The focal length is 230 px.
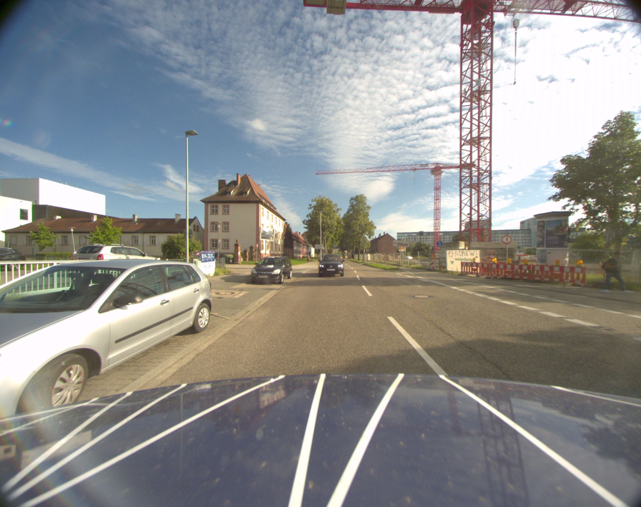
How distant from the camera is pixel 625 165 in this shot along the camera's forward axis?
41.1ft

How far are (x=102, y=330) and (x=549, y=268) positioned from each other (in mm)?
19032

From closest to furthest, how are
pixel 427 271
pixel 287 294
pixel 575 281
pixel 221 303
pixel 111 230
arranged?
pixel 221 303 < pixel 287 294 < pixel 575 281 < pixel 427 271 < pixel 111 230

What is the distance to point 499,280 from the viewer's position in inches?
585

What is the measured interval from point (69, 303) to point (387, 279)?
533 inches

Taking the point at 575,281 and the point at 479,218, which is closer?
the point at 575,281

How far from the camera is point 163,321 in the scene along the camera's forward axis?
3.58 meters

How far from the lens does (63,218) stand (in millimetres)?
50556

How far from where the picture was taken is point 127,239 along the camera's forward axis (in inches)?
1818

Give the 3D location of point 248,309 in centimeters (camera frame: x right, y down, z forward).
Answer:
(-220, 173, 713)

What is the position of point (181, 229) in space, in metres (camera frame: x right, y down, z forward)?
(-27.14, -4.67, 45.65)

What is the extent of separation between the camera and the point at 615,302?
7684 millimetres

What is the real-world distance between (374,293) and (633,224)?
15.8 meters

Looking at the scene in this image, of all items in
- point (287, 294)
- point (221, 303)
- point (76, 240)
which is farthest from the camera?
point (76, 240)

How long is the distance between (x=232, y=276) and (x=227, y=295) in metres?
7.49

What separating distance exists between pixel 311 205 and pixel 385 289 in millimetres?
35730

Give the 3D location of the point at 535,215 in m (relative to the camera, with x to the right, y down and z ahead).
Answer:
(13.58, -2.39, 14.47)

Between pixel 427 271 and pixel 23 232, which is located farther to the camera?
pixel 23 232

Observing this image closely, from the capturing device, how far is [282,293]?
34.0 feet

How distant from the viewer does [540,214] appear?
14.1 metres

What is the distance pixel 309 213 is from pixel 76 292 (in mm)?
42165

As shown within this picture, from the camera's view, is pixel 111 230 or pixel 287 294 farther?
pixel 111 230

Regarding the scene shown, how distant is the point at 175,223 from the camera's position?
47534 millimetres
